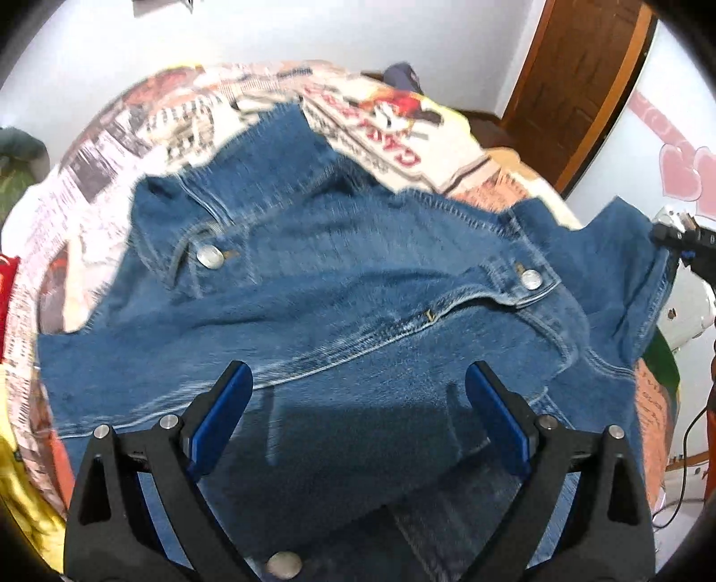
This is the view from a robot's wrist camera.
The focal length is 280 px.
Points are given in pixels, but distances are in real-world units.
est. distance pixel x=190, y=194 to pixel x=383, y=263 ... 7 in
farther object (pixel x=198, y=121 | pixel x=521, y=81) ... Pixel x=521, y=81
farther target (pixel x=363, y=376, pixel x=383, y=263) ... Pixel x=383, y=263
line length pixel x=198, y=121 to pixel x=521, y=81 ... 85 in
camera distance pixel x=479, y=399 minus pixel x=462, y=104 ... -58 in
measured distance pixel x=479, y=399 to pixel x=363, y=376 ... 3 in
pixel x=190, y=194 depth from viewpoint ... 7 in
